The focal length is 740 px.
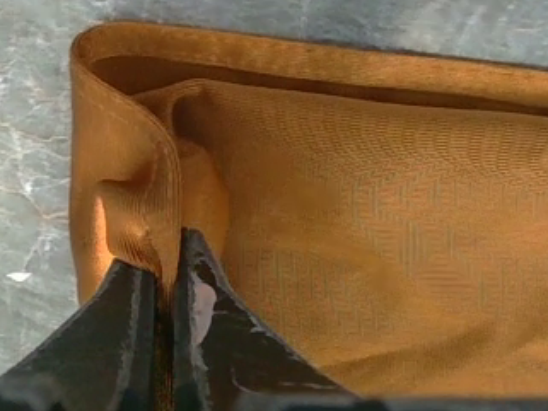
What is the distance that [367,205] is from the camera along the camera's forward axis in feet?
0.579

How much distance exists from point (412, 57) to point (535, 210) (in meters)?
0.045

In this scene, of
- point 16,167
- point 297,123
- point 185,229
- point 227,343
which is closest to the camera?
point 227,343

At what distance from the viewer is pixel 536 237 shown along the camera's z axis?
0.178 m

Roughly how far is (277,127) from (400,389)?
0.278 ft

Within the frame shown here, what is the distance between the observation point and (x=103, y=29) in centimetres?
16.2

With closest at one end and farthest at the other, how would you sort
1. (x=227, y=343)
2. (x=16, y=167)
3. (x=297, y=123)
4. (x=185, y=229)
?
(x=227, y=343)
(x=185, y=229)
(x=297, y=123)
(x=16, y=167)

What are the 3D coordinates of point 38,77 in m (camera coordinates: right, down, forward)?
(-0.057, -0.031, 0.172)

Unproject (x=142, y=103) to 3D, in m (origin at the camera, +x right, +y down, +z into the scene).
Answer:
(-0.030, -0.023, 0.165)

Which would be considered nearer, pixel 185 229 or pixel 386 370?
pixel 185 229

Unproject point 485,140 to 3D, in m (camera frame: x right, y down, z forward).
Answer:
(0.045, -0.014, 0.165)

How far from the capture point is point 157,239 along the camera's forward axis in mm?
140

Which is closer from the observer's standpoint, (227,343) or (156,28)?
(227,343)

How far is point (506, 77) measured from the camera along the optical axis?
161 millimetres

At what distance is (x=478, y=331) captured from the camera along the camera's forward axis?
0.197 meters

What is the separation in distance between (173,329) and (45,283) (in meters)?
0.125

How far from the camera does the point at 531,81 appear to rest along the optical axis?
16.1 centimetres

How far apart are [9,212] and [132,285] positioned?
10.1cm

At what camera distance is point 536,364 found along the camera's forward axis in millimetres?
199

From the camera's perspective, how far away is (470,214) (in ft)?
0.575

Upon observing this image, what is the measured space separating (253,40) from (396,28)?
0.030m

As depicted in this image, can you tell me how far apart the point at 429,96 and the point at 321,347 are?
0.076 meters

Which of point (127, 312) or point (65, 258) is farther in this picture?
point (65, 258)
